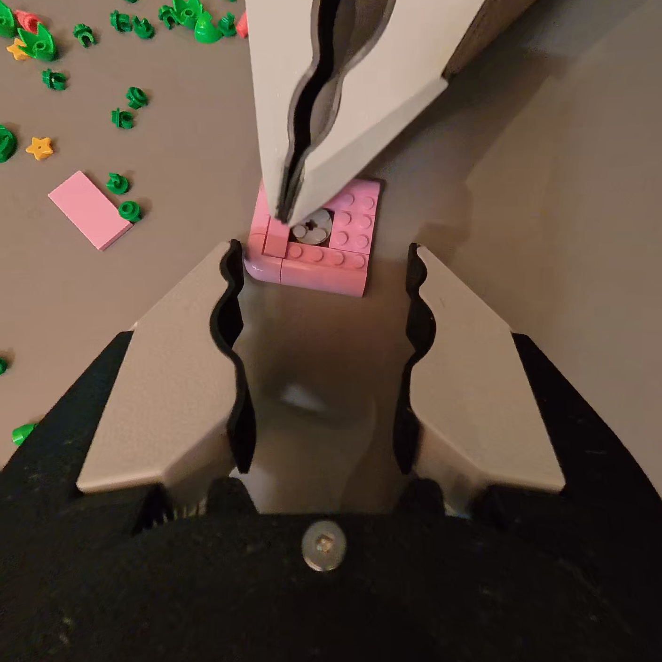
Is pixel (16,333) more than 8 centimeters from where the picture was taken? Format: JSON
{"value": true}
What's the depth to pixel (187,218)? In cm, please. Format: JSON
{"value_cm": 14.9}
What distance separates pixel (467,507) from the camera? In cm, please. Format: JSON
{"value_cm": 7.1}
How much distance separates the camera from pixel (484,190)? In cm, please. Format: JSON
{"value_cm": 15.4}
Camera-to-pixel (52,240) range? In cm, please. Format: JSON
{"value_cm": 14.7}
